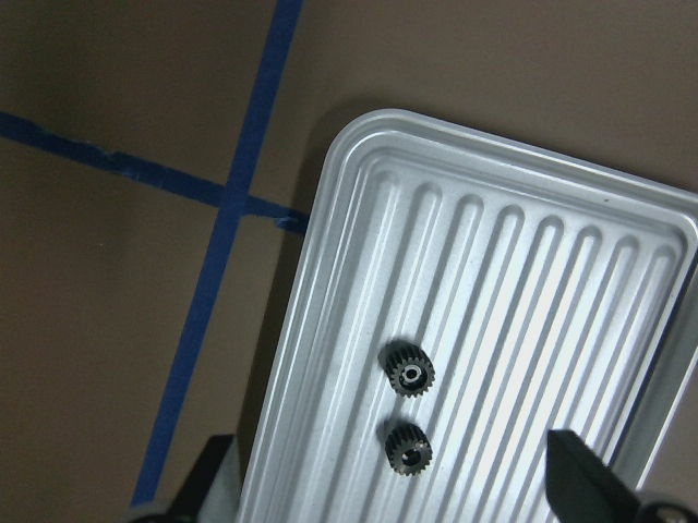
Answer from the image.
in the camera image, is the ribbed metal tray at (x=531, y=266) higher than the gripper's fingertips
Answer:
yes
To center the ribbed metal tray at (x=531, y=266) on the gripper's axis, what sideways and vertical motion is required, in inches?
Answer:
right by 2.9 in and up by 1.8 in
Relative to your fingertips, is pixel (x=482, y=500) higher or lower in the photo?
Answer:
lower
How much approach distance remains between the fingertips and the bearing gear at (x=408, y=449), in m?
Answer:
approximately 0.077 m
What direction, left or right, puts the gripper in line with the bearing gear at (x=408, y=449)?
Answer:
right
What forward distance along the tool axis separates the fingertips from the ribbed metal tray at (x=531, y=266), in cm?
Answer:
approximately 8.5 cm
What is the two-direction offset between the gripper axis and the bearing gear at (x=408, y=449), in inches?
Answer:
right by 0.6 in and down by 1.6 in
